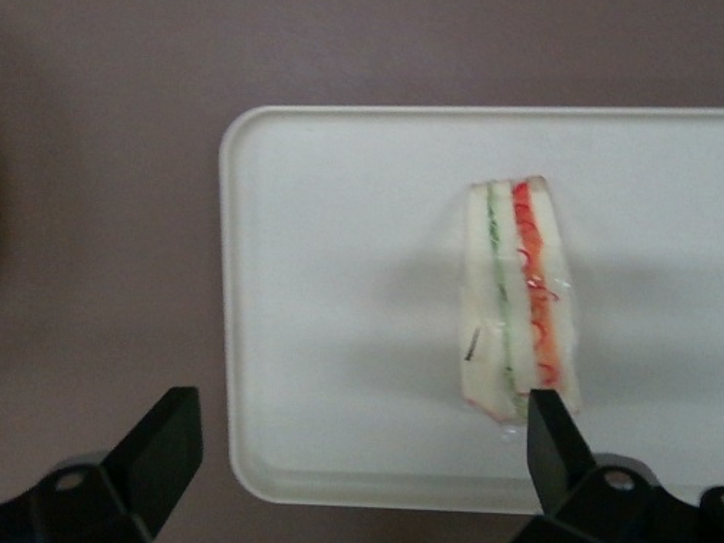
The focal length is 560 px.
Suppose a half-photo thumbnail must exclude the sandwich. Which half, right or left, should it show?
left
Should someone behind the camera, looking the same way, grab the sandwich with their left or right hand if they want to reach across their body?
left
